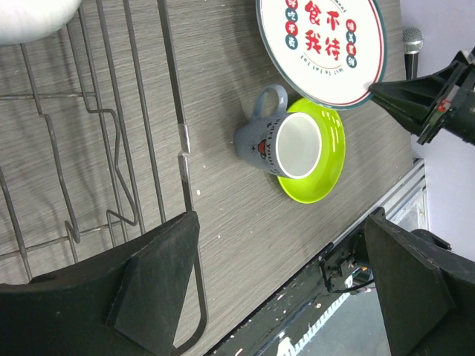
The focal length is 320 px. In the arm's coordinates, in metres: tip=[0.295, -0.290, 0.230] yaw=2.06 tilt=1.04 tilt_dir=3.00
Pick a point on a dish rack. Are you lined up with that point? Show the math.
Dish rack: at (22, 247)
Where the gripper would land if it went straight down: (121, 181)
Error right in the image ≈ -0.078 m
Error up in the image ≈ -0.039 m
Image right, in the arm's axes = (cos(yaw), sin(yaw)) = (cos(2.06), sin(2.06)) = (-0.470, 0.883)
Image up, in the arm's axes = (-sin(yaw), cos(yaw)) = (-0.883, -0.470)
Move = error right × image right + error up × image up = -0.078 × (-0.470, 0.883) + (-0.039) × (-0.883, -0.470) = (0.071, -0.051) m
Target = tip + move = (0.295, -0.290) + (0.071, -0.051) = (0.366, -0.341) m
Length of the move = √(0.071² + (-0.051)²) = 0.087 m
Lined up (within 0.02 m)? 0.087 ≥ 0.02, so no
